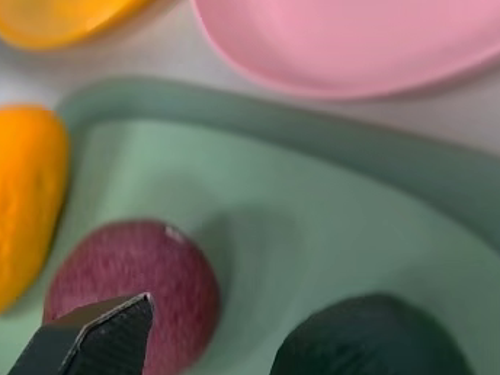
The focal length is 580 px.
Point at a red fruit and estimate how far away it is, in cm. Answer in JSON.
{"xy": [135, 257], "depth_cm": 19.1}
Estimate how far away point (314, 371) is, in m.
0.144
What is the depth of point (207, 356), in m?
0.223
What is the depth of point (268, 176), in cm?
23.1
